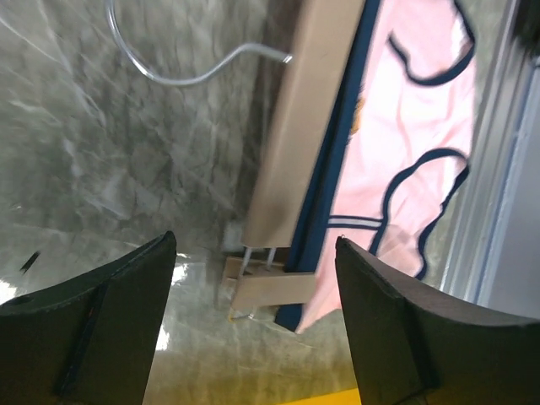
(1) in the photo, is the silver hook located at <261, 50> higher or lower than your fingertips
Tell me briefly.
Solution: In the photo, the silver hook located at <261, 50> appears higher than the fingertips.
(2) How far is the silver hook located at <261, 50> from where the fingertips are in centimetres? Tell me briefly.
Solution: Approximately 12.1 cm.
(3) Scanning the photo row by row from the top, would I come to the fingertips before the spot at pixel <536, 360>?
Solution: Yes.
